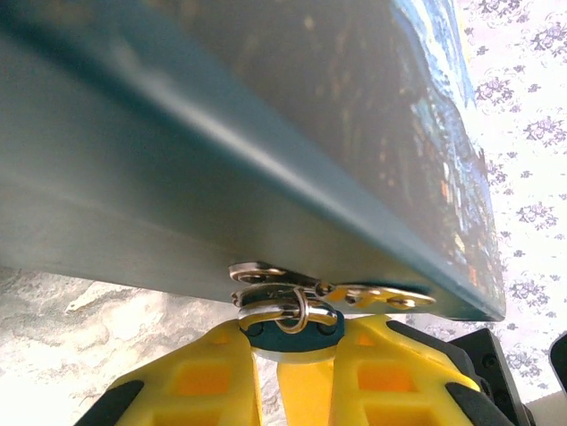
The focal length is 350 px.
The distance separating point <252, 368> and the teal padlock near <293, 339> is roughly 1.5 centimetres.
Going straight from point <536, 361> to point <545, 323> covers 5.6 centimetres.
The segment joining point <552, 259> and point <490, 145> has a length of 17.0 centimetres.
Between point <62, 292> and the teal padlock near <293, 339>, the greater distance from the camera belongs to point <62, 292>.
The distance between the camera and point <191, 364> comes out to 7.1 centimetres.
